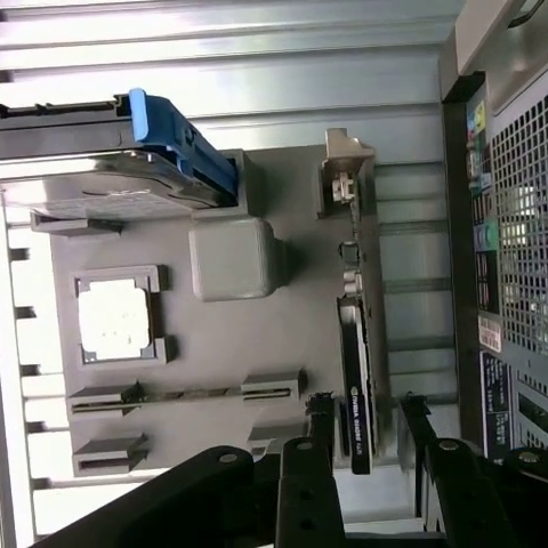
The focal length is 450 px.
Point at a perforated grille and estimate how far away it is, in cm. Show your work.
Position in the image: (534, 156)
Edge pixels: (532, 107), (544, 355)
Size in pixels = √((544 − 532)² + (355 − 107)²) = 248 px
Physical size ≈ 11.0 cm
Distance = focal length × physical size ÷ size in pixels = 450 × 11.0 ÷ 248 = 20.0 cm
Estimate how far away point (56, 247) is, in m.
0.300
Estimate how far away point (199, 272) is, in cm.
16.2
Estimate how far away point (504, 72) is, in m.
0.241
